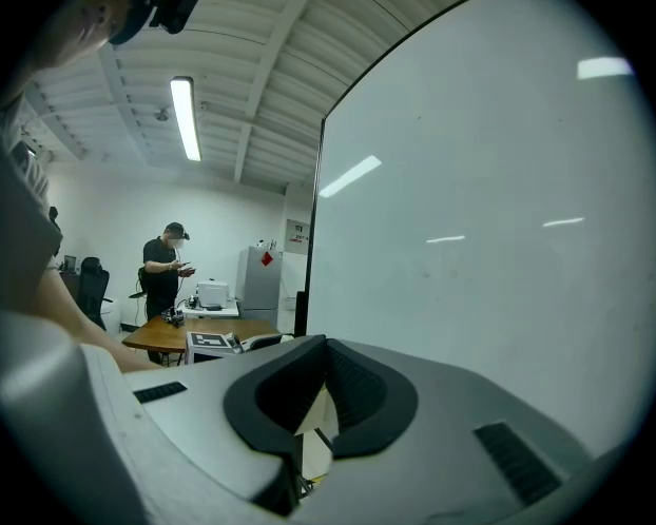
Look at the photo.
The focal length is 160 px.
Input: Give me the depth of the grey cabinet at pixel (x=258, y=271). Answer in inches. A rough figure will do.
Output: 77
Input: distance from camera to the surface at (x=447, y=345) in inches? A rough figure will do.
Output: 5
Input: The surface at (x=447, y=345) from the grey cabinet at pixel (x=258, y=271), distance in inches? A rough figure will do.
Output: 82
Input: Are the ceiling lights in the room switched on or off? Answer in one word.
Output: On
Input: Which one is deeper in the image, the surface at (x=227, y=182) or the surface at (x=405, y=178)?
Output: surface at (x=227, y=182)
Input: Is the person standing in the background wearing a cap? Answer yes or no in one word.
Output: Yes
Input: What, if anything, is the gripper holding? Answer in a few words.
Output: Nothing, it's empty
